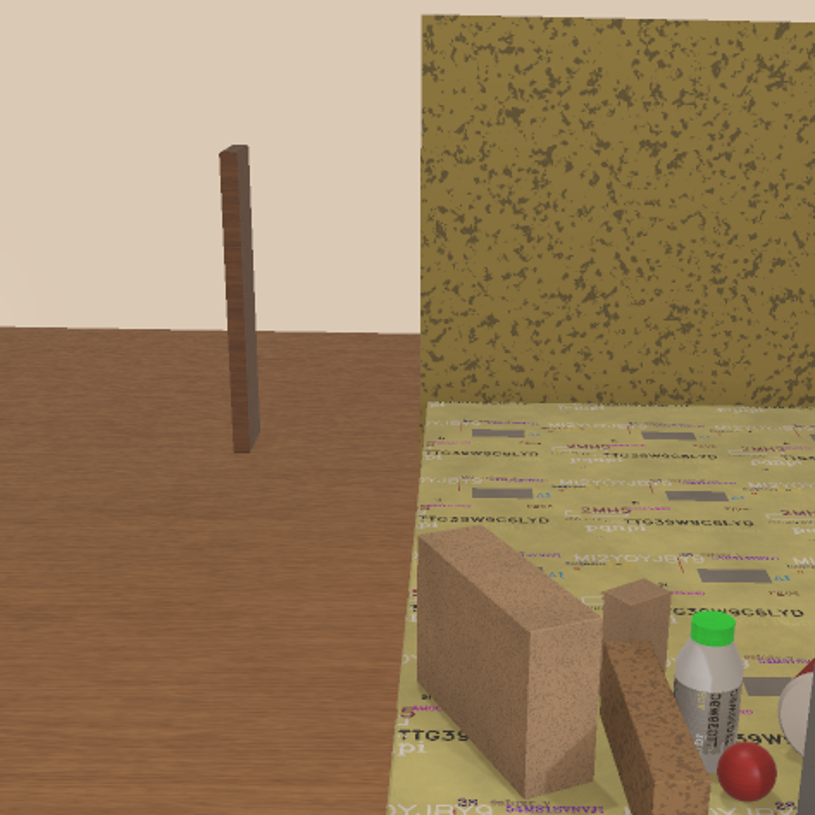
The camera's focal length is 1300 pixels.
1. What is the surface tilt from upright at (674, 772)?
about 89 deg
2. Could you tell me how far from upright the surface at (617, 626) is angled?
about 0 deg
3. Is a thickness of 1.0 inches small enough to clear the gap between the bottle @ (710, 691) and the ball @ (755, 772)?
no
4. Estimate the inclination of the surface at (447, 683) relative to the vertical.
about 0 deg
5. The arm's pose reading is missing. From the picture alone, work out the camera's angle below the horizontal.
about 17 deg
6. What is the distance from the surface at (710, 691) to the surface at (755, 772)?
about 2.5 inches
